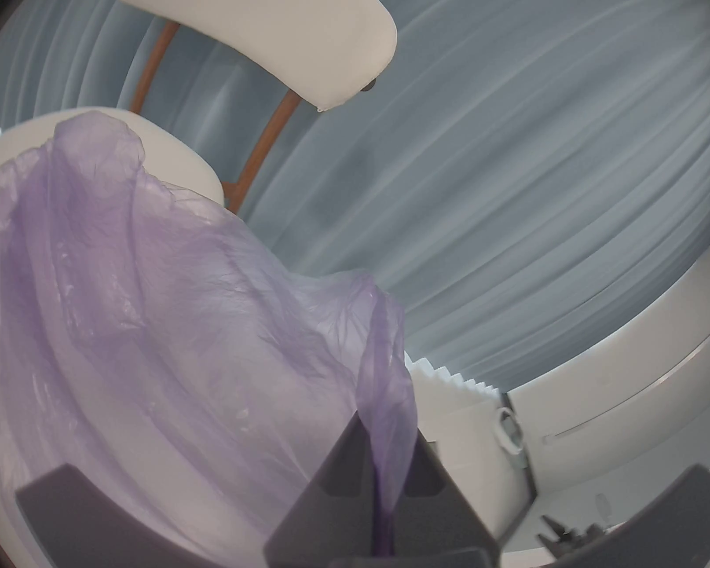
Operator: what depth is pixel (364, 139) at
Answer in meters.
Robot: Its depth is about 0.457 m.
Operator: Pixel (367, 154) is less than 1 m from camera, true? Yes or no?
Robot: Yes.
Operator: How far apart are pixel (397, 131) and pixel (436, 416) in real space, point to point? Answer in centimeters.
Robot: Close to 128.2 cm.
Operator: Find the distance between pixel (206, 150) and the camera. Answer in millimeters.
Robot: It's about 474 mm away.
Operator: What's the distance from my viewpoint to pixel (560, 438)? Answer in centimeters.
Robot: The camera is 121.0 cm from pixel (560, 438).
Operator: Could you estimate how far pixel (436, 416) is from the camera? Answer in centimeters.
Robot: It's roughly 107.2 cm from the lens.
